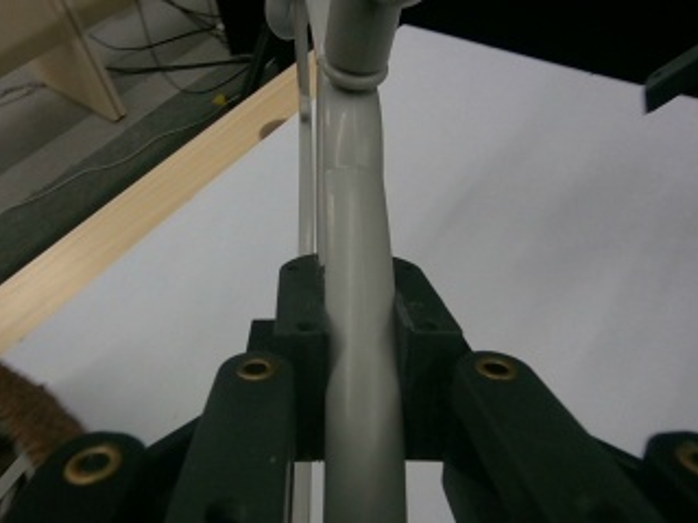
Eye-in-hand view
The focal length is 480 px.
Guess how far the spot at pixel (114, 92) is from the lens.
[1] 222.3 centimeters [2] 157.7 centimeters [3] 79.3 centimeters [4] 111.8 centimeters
2
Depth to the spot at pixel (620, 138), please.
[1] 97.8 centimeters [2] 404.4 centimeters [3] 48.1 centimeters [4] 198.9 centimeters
3
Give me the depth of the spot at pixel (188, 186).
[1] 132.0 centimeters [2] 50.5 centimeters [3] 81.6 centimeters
2
